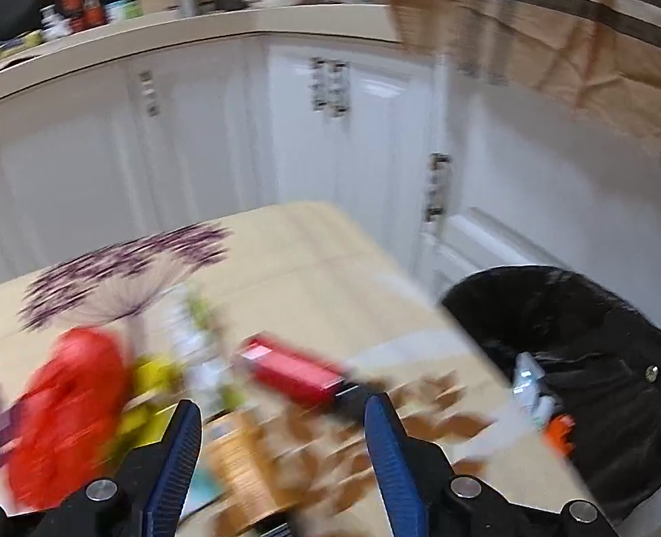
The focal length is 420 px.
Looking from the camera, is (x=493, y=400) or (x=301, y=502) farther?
(x=493, y=400)

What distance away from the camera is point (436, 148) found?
2.028 ft

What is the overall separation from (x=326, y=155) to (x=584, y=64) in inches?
25.47

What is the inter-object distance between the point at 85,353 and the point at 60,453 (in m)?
0.052

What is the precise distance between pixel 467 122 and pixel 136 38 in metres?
0.719

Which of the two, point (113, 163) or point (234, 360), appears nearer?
point (234, 360)

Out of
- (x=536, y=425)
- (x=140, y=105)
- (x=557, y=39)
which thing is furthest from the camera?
(x=140, y=105)

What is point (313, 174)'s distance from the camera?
985 mm

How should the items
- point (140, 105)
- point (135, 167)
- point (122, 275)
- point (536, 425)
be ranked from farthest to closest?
point (135, 167) → point (140, 105) → point (122, 275) → point (536, 425)

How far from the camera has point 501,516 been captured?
0.066 metres

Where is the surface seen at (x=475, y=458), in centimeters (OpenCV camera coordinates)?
(6.8, 8.4, 16.6)

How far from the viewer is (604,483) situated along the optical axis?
0.925ft

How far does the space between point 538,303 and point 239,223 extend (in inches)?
12.74

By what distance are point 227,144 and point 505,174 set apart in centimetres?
75.6

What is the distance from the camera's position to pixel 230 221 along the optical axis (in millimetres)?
333

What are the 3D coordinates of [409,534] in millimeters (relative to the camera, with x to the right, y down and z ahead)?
(18, 53, 71)

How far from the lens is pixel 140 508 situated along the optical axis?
0.066 meters

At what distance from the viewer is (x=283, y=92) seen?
96.5cm

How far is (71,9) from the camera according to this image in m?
1.021

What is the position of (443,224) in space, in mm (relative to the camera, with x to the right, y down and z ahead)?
(186, -74, 666)

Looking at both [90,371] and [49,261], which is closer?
[90,371]

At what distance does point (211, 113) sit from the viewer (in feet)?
3.196

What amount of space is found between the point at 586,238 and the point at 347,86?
517 mm
